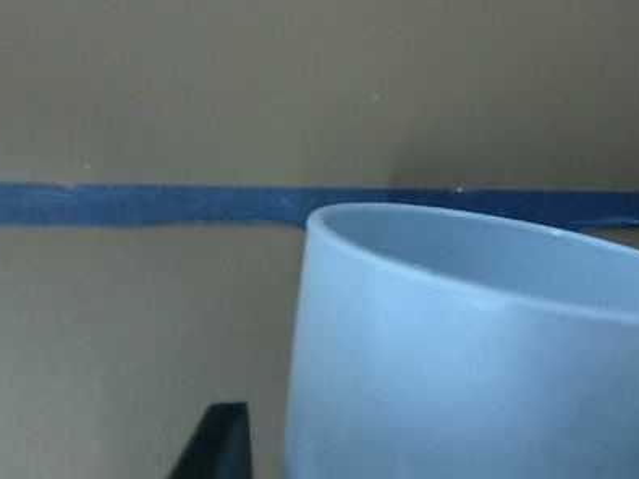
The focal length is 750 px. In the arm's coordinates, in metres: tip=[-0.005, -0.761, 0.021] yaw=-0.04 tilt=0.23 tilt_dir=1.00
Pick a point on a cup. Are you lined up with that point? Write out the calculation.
Cup: pixel (512, 402)
Where the gripper would land: (473, 415)
Gap right in the picture ~ -0.004 m
Gap up in the picture ~ 0.014 m
Picture right, in the arm's axes = (cos(yaw), sin(yaw)) = (cos(-0.04), sin(-0.04)) = (0.999, -0.040)
Picture up, in the arm's axes = (-sin(yaw), cos(yaw)) = (0.040, 0.999)
Move = gap right * picture right + gap up * picture up = -0.004 * (0.999, -0.040) + 0.014 * (0.040, 0.999) = (-0.003, 0.014) m
Goal = tip + move = (-0.005, -0.761) + (-0.003, 0.014) = (-0.008, -0.747) m
Length of the move = sqrt((-0.003)**2 + 0.014**2) = 0.014 m
Lined up (within 0.02 m)? 0.014 < 0.02, so yes
